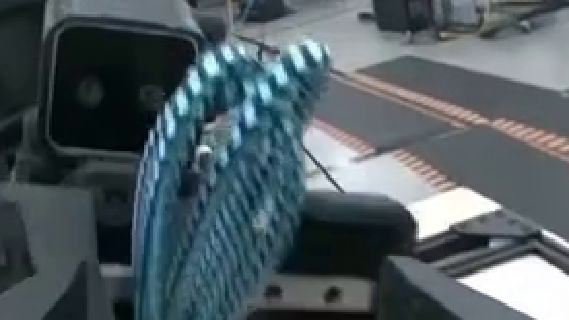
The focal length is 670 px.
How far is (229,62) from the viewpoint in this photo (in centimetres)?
9.6

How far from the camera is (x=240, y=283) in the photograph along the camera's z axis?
9.9cm

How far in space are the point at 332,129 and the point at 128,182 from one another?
3.486 metres

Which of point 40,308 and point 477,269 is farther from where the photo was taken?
point 477,269

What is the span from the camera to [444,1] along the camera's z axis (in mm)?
4994

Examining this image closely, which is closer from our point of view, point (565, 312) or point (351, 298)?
point (351, 298)

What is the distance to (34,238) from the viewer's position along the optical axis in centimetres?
15.5

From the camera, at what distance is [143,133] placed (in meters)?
0.208

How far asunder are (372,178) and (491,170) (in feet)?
1.545

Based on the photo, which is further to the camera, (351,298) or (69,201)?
(351,298)

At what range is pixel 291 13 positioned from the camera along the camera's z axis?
5438 mm

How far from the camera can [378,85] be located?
4.199 meters

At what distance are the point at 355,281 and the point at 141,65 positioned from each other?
9.4 centimetres

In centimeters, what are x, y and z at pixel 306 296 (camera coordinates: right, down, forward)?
(0.6, 4.2, 20.9)

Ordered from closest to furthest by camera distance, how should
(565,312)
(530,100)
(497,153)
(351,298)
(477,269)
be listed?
(351,298) < (565,312) < (477,269) < (497,153) < (530,100)

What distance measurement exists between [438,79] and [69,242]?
4.065m

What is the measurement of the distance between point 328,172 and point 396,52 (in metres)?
1.916

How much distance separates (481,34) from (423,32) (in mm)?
470

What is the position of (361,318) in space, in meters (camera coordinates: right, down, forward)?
(0.024, 0.051, 0.223)

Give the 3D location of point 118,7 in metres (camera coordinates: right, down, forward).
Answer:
(-0.050, -0.046, 0.198)

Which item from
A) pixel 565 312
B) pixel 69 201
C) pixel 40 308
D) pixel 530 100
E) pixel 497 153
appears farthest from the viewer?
pixel 530 100

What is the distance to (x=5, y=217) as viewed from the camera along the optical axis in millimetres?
160

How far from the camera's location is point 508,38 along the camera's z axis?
14.934 ft
